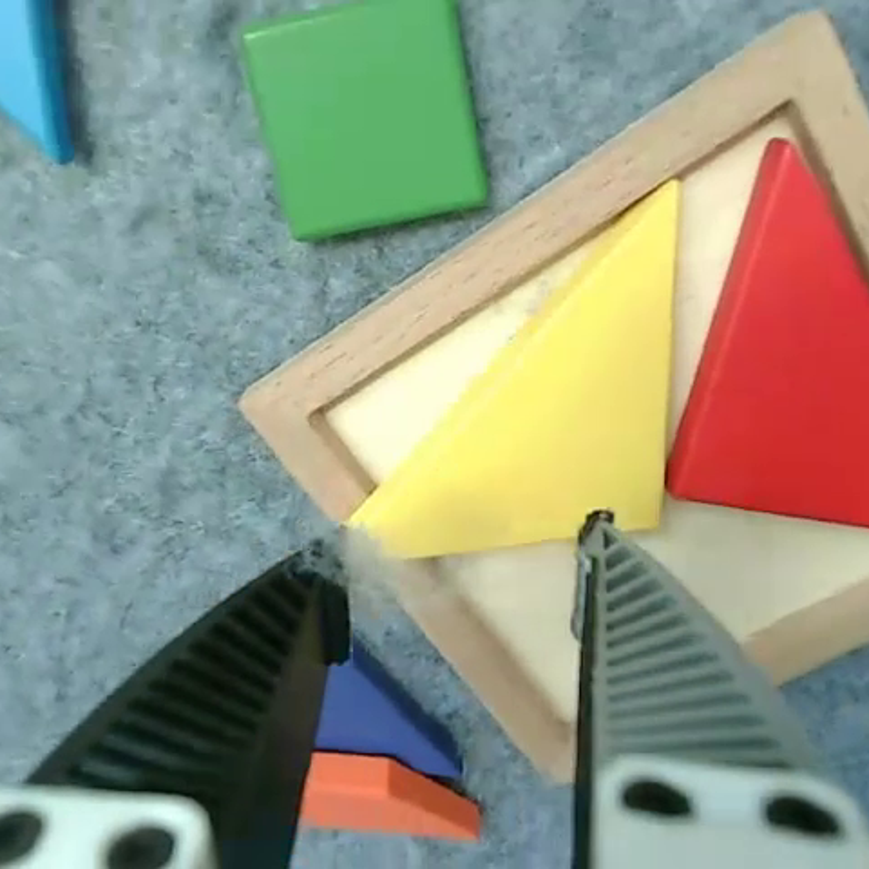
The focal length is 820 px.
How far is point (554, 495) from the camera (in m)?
0.158
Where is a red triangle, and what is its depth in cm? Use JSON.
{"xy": [802, 361], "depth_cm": 15.0}
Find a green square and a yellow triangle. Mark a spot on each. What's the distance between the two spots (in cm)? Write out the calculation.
Green square: pixel (359, 114), depth ≈ 13.5 cm
Yellow triangle: pixel (560, 415), depth ≈ 15.2 cm
Offset across the image ≈ 6.1 cm
Depth offset = 15.2 − 13.5 = 1.7 cm
Straight-line distance = √(offset across the image² + depth offset²) = √(6.1² + 1.7²) = 6.3 cm
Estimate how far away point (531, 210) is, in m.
0.139
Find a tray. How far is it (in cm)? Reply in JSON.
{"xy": [542, 219], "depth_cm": 14.0}
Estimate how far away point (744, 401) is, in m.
0.152
